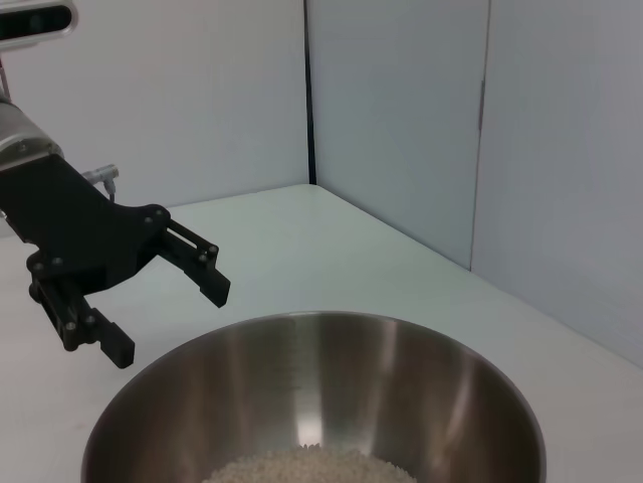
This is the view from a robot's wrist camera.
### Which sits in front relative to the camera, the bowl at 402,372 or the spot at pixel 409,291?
The bowl at 402,372.

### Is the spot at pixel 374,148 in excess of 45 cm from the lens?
Yes.

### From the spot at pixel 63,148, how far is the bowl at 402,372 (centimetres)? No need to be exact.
58 cm.

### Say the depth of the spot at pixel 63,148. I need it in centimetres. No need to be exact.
77 cm.

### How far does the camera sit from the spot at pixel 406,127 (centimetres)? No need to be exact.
72 cm.

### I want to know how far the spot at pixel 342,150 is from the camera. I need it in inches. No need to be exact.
35 in.

